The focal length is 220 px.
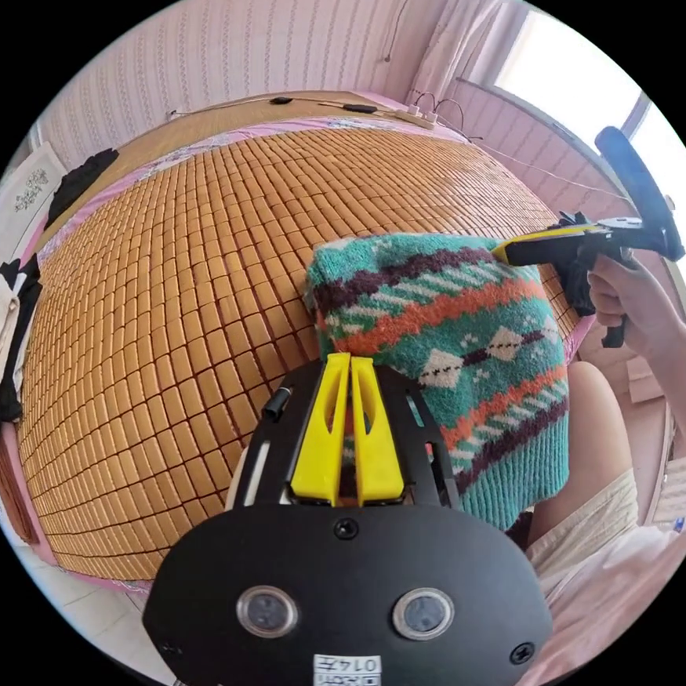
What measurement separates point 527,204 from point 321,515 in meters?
0.99

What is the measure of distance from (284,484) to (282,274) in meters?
0.27

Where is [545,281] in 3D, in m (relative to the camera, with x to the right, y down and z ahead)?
(0.463, -0.150, 0.368)

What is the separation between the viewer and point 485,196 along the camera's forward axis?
0.48 m

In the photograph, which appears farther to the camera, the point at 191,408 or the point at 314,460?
the point at 191,408

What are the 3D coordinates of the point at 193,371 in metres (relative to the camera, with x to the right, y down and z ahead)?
(-0.170, 0.030, 0.217)

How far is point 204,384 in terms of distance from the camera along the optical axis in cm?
21.4

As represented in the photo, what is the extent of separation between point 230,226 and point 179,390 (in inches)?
10.44

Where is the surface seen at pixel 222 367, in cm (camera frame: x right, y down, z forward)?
(-13.4, 2.5, 22.5)

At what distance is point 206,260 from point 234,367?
0.576ft

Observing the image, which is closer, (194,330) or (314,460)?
(314,460)

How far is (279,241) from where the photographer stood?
1.005 feet

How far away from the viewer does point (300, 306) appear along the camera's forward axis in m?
0.27

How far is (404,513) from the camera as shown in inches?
1.79

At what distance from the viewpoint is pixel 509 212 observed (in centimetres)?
46.3

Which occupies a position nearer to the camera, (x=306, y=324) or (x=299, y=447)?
(x=299, y=447)

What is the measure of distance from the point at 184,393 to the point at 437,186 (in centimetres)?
64.9

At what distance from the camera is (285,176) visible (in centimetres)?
37.9

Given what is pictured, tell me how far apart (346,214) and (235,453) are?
384mm

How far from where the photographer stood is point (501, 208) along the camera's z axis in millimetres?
461

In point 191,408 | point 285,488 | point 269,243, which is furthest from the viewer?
point 269,243

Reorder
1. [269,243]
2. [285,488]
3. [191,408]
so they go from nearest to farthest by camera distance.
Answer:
[285,488]
[191,408]
[269,243]

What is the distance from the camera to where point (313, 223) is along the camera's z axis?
331 millimetres
